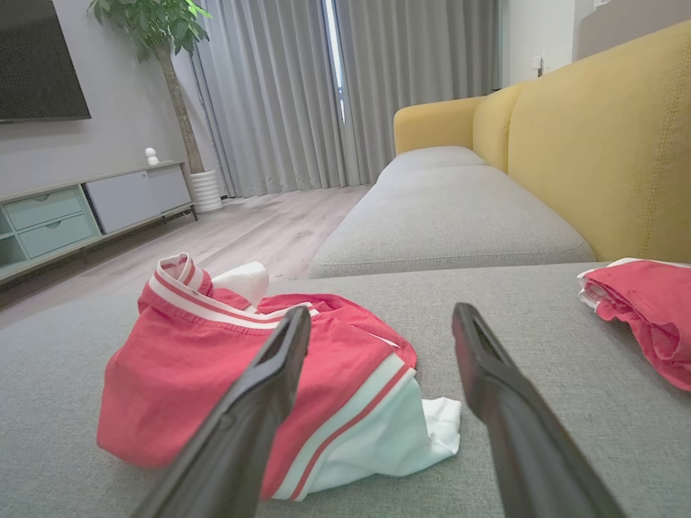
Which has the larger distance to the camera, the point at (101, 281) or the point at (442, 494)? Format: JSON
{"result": "point at (101, 281)"}
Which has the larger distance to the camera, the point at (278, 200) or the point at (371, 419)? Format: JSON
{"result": "point at (278, 200)"}
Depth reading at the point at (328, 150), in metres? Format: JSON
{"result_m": 3.81}
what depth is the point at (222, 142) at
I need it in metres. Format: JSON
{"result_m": 4.02}
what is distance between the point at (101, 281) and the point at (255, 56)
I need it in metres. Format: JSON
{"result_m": 2.74}
